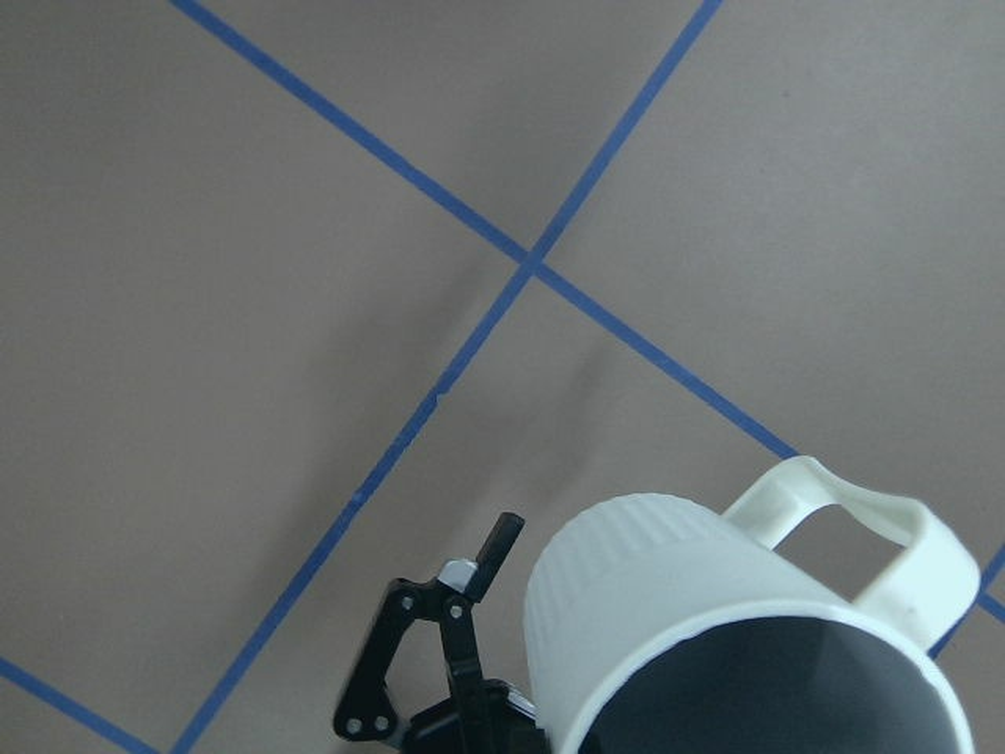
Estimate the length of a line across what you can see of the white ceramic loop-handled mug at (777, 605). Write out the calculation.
Actual size ≈ 12.4 cm
Endpoints: (526, 605), (968, 605)
Size in the image = 968 - 526 = 442 px
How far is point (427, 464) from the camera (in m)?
0.47
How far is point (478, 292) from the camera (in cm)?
46.4
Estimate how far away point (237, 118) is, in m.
0.44
